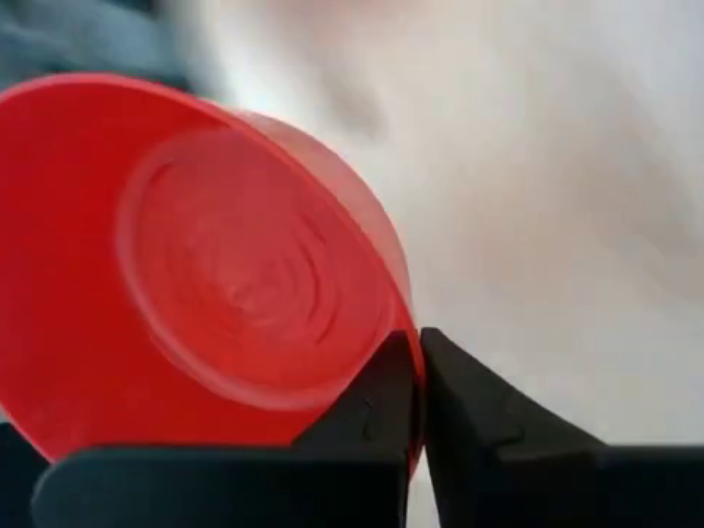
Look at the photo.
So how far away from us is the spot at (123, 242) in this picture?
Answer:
5.6 in
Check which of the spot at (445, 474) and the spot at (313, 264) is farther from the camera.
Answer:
The spot at (313, 264)
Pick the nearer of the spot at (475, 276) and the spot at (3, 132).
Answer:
The spot at (3, 132)
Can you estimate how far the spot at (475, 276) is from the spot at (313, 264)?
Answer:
3.3 in
